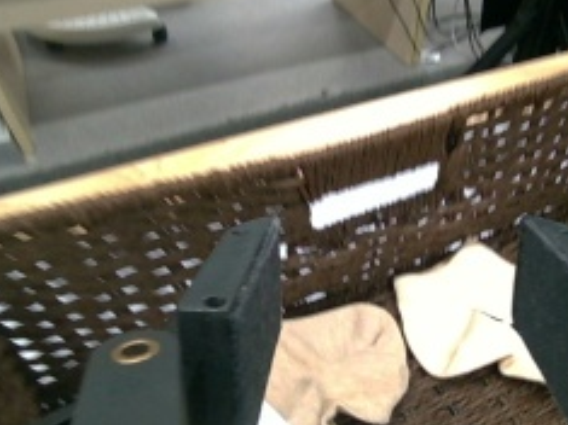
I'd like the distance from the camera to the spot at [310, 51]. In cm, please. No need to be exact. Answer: The spot at [310, 51] sits about 178 centimetres away.
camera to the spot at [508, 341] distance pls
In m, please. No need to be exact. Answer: It's about 0.26 metres away.
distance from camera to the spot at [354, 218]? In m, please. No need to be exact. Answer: The camera is 0.27 metres from the spot at [354, 218].
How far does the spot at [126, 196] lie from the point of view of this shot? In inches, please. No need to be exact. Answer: Depth: 9 inches.
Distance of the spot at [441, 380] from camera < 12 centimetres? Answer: no
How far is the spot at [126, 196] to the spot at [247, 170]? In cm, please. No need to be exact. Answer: It comes to 5 centimetres.
